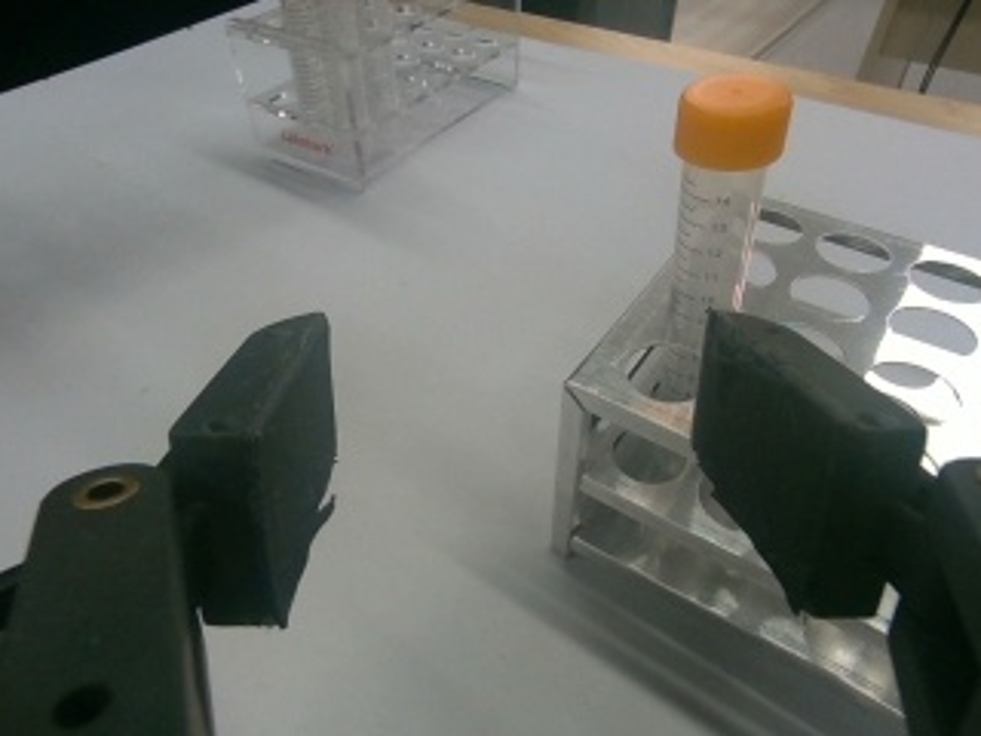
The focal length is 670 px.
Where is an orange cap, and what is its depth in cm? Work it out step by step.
Position in the image: (737, 105)
Edges: (677, 115), (786, 130)
Size in the image = √((786 - 677)² + (130 - 115)²) = 110 px
Physical size ≈ 2.0 cm
Distance = focal length × physical size / size in the image = 670 × 2.0 / 110 = 12.2 cm
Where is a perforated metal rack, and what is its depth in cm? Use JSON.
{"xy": [976, 341], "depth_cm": 15.8}
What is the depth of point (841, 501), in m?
0.074
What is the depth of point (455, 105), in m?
0.406
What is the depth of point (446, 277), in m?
0.298
